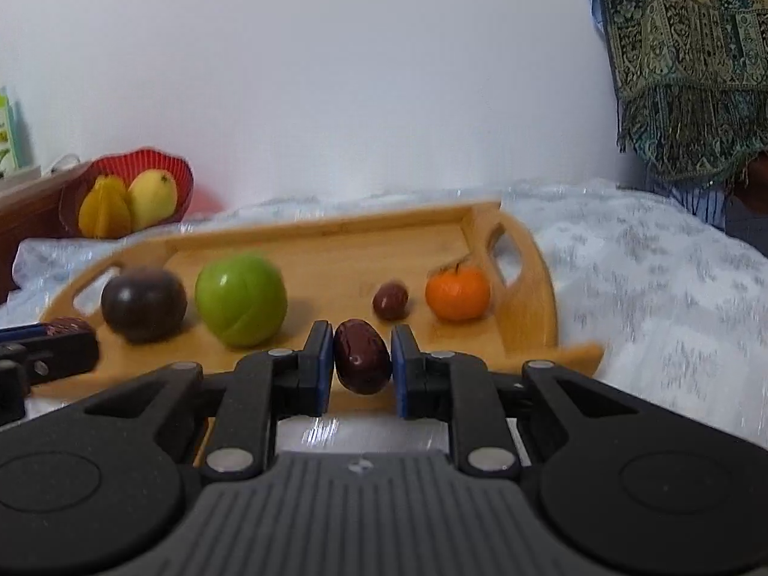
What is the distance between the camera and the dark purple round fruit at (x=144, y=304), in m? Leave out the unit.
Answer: 0.277
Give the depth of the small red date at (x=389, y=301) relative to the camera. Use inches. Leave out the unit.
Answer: 10.9
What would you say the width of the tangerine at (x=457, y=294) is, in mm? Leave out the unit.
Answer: 41
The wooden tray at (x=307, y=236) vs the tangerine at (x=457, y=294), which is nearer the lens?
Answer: tangerine
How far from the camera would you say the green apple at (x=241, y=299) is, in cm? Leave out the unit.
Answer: 25.0
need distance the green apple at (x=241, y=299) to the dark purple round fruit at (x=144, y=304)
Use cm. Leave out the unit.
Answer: 8.4
